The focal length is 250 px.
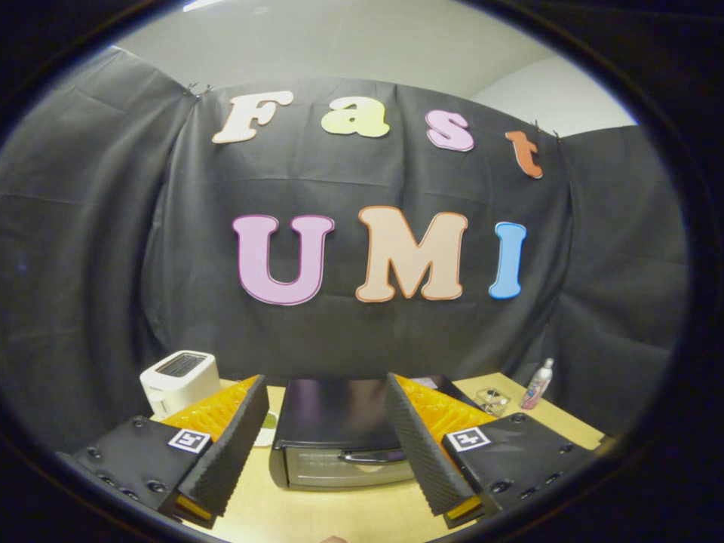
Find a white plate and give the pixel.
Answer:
(268, 429)

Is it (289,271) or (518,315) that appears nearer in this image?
(289,271)

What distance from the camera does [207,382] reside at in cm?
42.1

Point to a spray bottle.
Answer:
(536, 384)

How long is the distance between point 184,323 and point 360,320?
1.869 ft

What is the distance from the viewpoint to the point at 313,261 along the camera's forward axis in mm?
683

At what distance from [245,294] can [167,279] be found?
285mm

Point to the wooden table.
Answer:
(314, 513)

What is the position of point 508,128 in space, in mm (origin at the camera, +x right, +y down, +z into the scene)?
(703, -753, 790)

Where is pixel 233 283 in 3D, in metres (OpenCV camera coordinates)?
(-0.375, 0.039, 0.654)

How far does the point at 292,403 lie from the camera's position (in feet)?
1.105

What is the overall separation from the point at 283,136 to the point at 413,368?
959 millimetres

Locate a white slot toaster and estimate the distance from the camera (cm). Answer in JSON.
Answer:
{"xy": [179, 379], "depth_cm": 34.7}

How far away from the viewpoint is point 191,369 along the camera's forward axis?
0.408 m

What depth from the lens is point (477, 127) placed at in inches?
29.87

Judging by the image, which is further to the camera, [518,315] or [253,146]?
[518,315]

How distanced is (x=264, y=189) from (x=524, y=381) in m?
1.327

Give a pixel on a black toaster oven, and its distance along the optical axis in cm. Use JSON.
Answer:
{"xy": [335, 429], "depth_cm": 27.8}

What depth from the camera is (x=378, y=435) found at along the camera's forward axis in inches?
10.58

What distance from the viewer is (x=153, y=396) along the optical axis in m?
0.294

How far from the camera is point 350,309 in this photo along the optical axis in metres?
0.702

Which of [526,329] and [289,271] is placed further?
[526,329]
